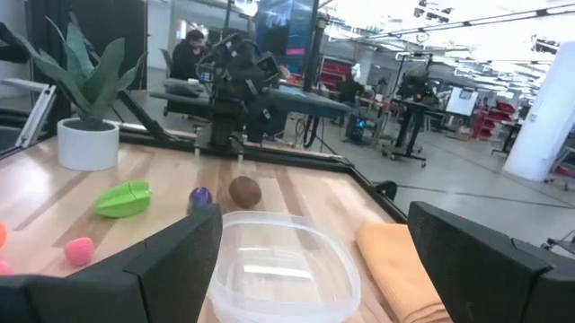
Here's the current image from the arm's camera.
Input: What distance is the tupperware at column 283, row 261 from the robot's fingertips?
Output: Roughly 30.1 cm
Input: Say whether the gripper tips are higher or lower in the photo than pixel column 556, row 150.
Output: Lower
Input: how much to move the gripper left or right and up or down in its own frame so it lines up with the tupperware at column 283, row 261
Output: Left by 1.9 cm, then down by 20.3 cm
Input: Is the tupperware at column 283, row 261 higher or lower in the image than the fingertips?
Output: Lower
